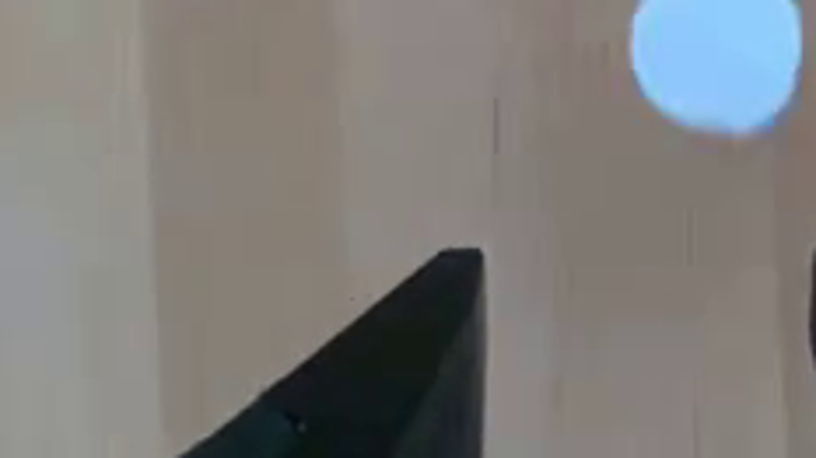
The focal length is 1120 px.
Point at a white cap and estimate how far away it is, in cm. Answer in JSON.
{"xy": [716, 43], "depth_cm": 16.8}
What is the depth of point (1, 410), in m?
0.265
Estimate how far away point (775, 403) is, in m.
0.225
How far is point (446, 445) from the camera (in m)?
0.085
